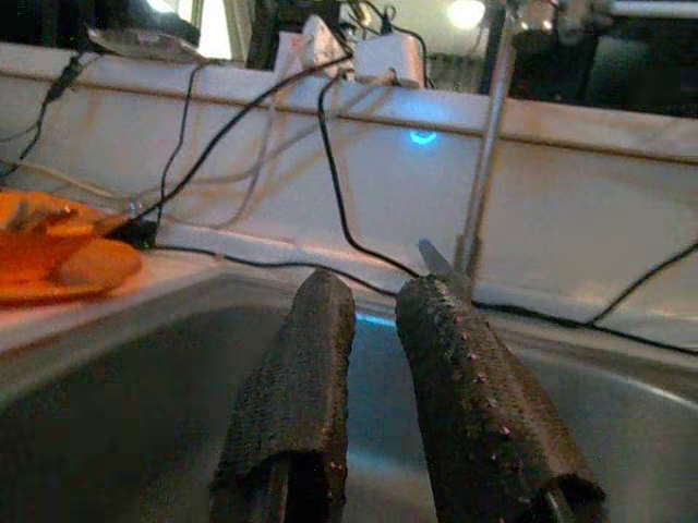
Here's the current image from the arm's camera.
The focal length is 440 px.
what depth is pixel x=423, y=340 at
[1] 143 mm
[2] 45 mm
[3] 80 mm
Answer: [3]
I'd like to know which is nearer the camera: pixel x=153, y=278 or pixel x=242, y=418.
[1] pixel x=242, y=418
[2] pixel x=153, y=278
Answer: [1]
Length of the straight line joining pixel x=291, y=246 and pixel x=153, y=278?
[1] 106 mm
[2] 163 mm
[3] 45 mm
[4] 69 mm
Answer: [2]
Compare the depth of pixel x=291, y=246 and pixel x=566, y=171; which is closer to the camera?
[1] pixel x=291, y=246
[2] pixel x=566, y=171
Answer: [2]
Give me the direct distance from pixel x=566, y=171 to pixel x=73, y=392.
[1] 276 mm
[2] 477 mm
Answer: [2]
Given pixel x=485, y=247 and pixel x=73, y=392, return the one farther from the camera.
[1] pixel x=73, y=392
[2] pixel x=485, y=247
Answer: [2]
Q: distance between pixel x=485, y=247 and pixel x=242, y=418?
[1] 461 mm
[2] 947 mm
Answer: [1]
